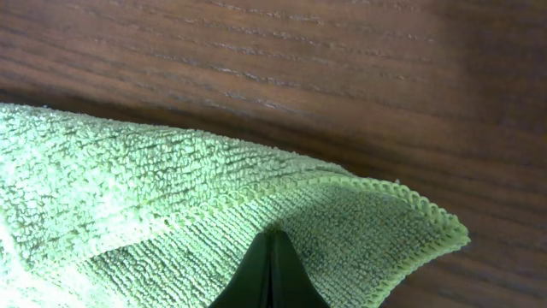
Question: Find the depth of pixel (329,34). Give it in inches.
Answer: 4 inches

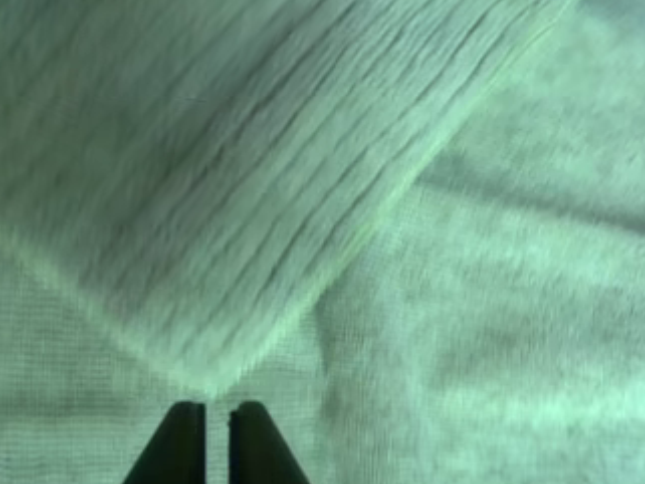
Question: Find the depth of pixel (334,207). Give it in inches.
Answer: 7 inches

